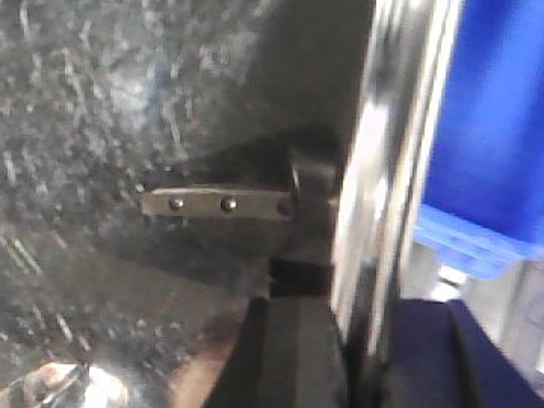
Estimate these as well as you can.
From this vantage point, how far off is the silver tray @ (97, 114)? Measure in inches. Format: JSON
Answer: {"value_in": 6.3}
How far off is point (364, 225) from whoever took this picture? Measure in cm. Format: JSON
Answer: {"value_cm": 12.0}
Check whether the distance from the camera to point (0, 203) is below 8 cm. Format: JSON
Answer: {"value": false}
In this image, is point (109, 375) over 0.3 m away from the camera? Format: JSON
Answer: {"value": false}
